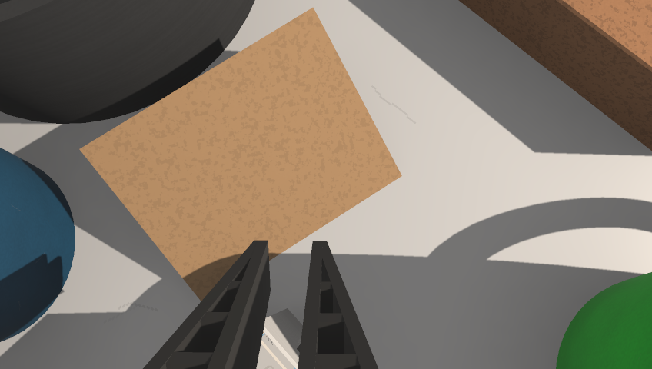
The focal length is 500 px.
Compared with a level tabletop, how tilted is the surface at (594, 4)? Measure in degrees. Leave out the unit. 0
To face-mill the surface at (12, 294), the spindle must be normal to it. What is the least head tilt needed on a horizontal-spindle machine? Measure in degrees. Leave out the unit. 5
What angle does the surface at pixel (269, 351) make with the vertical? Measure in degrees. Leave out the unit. 90
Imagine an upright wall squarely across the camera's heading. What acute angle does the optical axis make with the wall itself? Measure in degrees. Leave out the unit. 11
